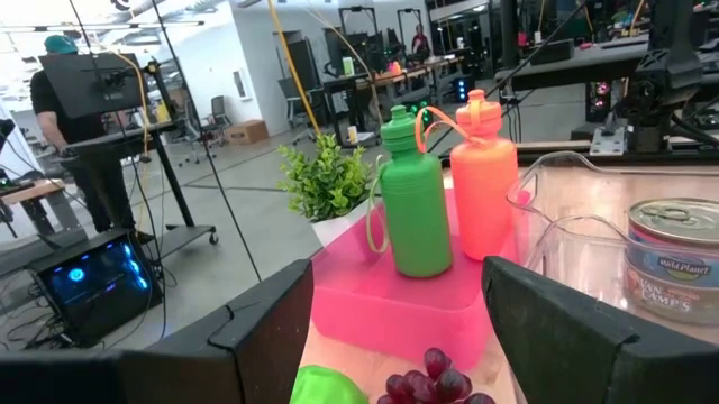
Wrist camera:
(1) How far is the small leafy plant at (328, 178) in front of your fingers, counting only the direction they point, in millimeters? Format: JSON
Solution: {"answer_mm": 338}
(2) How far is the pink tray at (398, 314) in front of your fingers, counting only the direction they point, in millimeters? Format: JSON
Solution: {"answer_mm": 151}
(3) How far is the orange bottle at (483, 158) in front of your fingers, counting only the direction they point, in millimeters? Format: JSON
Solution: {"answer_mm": 282}
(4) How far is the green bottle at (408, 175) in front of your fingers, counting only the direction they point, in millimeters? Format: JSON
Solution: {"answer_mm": 272}
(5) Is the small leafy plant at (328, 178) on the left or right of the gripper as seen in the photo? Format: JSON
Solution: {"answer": "left"}
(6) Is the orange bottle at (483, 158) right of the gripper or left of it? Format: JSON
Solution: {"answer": "right"}
